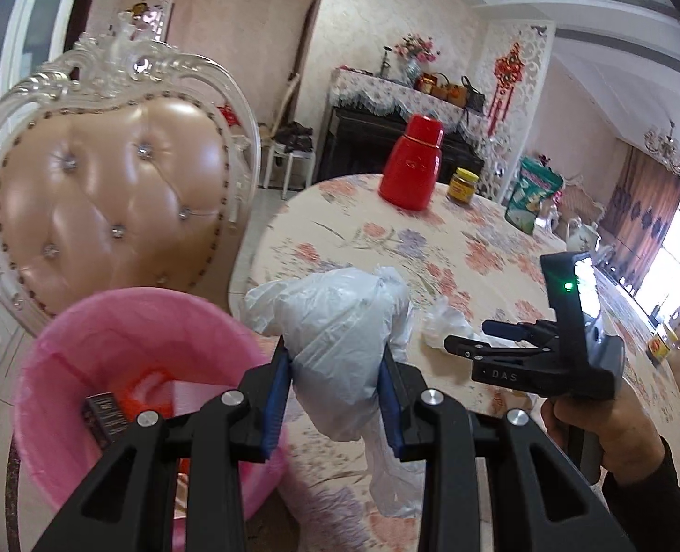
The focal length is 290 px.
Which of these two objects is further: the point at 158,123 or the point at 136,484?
the point at 158,123

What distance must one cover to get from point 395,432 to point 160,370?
33.3 centimetres

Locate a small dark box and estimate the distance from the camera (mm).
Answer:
(104, 417), 196 mm

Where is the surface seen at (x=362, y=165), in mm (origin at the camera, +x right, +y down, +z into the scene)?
(198, -948, 2350)

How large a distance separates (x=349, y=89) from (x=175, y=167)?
2128 millimetres

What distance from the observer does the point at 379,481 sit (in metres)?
0.114

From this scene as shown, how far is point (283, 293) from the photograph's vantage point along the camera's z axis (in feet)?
0.362

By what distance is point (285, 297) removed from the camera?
109mm

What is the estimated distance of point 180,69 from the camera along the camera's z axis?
326mm

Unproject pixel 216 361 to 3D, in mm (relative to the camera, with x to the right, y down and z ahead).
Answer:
(-128, 89, 272)

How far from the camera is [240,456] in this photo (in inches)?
2.46

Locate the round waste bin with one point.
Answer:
(54,386)

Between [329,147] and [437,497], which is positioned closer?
[437,497]

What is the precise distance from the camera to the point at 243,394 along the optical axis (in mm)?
77

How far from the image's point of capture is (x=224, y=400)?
0.241 feet

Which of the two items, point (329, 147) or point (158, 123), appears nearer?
point (158, 123)

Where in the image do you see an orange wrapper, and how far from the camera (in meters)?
(146, 384), 0.267 meters

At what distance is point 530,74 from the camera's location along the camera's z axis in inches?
65.95

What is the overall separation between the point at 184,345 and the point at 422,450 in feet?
0.945

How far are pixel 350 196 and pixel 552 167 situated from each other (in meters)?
4.316

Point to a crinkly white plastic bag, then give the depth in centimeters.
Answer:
(334, 339), 9.9 centimeters
